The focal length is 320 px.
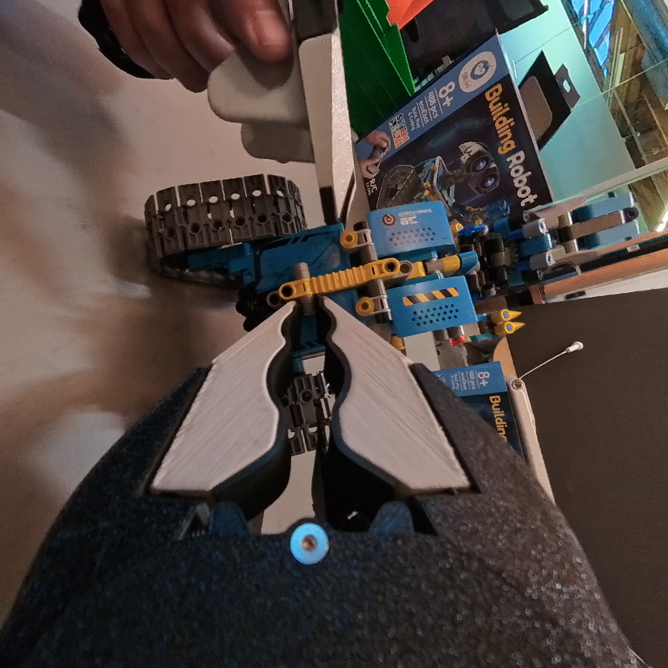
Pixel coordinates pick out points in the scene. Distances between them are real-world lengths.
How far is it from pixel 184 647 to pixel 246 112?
0.166 m

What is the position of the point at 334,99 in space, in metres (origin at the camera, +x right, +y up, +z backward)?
(0.000, 0.091, -0.128)

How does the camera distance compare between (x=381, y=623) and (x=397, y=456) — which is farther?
(x=397, y=456)

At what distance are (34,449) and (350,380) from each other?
0.139 meters

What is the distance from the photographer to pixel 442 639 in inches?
1.67

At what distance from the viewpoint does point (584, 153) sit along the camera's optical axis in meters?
3.465

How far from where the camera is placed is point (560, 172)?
3.536 meters

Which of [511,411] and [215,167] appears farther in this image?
[511,411]

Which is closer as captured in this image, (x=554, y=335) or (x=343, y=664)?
(x=343, y=664)

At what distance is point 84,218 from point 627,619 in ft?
1.718

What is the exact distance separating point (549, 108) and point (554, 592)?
7.191 ft

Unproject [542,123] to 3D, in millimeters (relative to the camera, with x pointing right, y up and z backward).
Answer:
(1012, 1033, -1676)

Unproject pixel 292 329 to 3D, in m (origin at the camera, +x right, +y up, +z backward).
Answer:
(-0.016, 0.002, -0.120)

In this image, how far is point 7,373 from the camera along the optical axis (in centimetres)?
12.6

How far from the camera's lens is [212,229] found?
0.170 m

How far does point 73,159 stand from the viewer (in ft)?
0.559

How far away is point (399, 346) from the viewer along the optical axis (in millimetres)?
156

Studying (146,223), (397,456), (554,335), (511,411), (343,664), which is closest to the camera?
(343,664)

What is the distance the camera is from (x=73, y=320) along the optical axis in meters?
0.151

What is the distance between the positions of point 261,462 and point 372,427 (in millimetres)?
26

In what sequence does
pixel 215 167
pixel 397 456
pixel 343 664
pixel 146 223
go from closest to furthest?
pixel 343 664, pixel 397 456, pixel 146 223, pixel 215 167

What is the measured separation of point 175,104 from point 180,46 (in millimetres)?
111

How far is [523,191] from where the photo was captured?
1.335 feet
